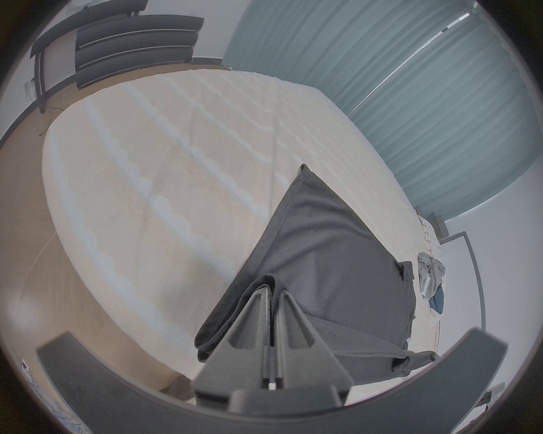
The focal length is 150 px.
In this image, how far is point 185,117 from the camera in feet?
0.58

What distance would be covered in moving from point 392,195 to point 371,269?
63.1 centimetres

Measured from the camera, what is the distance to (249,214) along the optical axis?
0.17m

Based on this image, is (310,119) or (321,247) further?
(310,119)

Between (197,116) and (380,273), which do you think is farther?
(380,273)

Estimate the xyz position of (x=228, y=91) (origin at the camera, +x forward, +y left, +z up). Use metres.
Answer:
(0.262, 0.095, 0.287)

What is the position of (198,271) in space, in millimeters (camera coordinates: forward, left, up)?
(122, 66, -50)

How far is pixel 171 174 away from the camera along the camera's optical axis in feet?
0.46

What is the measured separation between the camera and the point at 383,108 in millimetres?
916

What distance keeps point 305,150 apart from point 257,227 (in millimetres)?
226

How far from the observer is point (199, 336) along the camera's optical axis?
9.8 cm

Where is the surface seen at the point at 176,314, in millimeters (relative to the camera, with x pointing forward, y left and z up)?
(99, 81, -84)

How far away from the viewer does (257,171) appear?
203mm

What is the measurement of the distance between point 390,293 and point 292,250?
0.991 feet

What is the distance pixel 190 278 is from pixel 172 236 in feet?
0.14

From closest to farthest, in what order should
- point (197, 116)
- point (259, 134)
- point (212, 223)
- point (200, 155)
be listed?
point (212, 223) → point (200, 155) → point (197, 116) → point (259, 134)

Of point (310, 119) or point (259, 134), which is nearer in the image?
point (259, 134)

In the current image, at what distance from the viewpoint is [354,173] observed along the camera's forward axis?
1.342 ft

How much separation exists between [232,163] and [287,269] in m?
0.15

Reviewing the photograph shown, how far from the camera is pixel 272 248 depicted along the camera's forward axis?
0.17 meters

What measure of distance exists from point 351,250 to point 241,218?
7.60 inches

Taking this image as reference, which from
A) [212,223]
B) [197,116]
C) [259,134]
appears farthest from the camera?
[259,134]

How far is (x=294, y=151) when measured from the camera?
276 mm
